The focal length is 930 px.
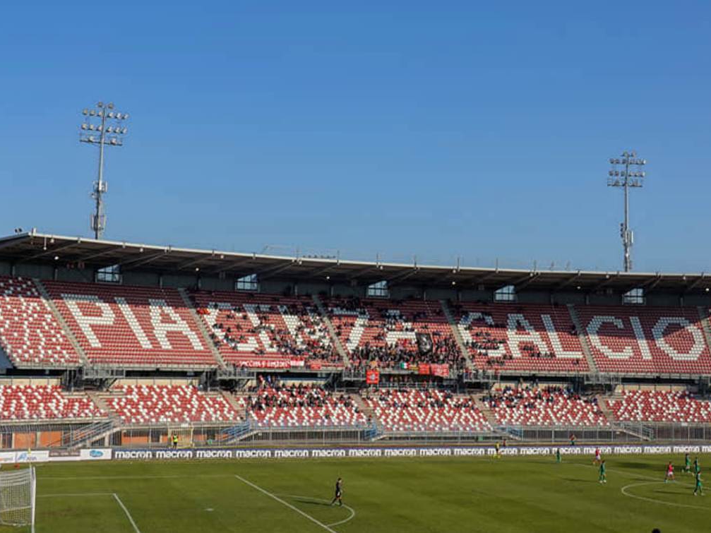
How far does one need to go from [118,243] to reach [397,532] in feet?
151

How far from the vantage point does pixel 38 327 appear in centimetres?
7843

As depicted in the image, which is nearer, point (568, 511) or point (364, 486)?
point (568, 511)

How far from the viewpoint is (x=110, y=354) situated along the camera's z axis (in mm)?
78950

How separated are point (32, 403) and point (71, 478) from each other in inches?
664

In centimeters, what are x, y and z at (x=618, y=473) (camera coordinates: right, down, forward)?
(1759, 1386, 6153)

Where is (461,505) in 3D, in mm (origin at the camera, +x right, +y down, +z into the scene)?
(5508, 12405, 48068)

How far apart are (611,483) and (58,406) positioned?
41.4 m

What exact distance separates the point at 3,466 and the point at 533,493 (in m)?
34.0

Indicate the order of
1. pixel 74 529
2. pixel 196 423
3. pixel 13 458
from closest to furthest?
pixel 74 529, pixel 13 458, pixel 196 423

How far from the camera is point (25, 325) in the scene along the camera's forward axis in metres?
77.8

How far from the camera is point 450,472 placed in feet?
203

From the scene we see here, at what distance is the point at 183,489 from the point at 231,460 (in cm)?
1514

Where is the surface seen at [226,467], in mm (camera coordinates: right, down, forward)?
(-8663, 13516, 62741)

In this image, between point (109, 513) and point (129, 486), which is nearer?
point (109, 513)

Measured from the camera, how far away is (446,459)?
70591 millimetres

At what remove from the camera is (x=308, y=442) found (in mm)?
76213

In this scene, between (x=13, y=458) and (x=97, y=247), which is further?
(x=97, y=247)

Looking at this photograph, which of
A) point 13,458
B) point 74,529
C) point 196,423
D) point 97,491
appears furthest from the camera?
point 196,423

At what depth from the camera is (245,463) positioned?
2576 inches

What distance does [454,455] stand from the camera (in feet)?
238

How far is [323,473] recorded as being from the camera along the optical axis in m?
60.3

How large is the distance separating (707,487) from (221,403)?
4083 cm
